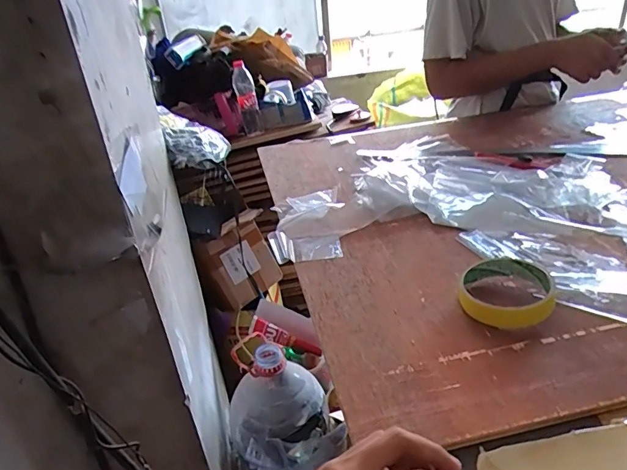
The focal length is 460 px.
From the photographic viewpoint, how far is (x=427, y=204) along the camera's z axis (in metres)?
0.617

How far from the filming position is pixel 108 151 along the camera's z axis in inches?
25.45

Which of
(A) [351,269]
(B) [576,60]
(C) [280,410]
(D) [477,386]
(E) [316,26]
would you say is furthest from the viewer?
(E) [316,26]

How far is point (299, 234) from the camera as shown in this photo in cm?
61.3

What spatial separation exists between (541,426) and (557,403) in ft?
0.076

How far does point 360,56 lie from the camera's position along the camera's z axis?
276.4 centimetres

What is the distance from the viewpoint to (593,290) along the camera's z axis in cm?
44.4

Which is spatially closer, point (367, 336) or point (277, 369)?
point (367, 336)

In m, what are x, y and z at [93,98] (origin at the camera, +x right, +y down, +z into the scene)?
(-0.296, -0.184, 0.622)

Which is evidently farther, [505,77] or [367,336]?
[505,77]

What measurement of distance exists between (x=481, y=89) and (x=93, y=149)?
81.3 centimetres

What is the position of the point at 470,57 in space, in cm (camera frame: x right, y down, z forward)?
(33.4, -37.8, 97.9)

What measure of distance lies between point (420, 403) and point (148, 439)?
683 mm

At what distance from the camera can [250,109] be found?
1.409m

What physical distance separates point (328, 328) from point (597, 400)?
22.2 cm

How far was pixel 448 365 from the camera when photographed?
38.4 centimetres

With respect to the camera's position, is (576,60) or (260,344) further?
(260,344)

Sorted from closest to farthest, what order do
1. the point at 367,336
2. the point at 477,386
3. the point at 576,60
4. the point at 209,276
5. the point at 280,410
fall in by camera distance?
the point at 477,386
the point at 367,336
the point at 576,60
the point at 280,410
the point at 209,276

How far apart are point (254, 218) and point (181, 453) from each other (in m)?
0.666

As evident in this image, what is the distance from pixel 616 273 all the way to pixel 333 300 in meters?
0.286

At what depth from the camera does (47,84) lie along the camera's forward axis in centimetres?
57.5

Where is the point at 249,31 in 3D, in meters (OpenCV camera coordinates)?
(-0.204, -0.652, 1.478)

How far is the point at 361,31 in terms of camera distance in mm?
2629
